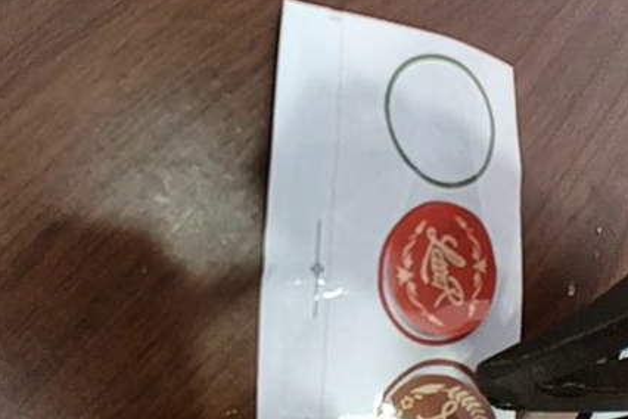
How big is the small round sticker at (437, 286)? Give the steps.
Actual size ≈ 3.3 cm
Edges: (437, 202), (437, 344)
Size in the image = 344 - 202 = 142 px
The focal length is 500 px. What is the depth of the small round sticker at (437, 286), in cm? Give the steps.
Distance from the camera = focal length · actual size / size in the image = 500 · 3.3 / 142 = 11.6 cm
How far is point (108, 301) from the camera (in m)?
0.085
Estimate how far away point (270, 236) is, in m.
0.099
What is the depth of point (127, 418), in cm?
8.3
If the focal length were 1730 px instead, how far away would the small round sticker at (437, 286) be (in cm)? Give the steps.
Distance from the camera = focal length · actual size / size in the image = 1730 · 3.3 / 142 = 40.2 cm
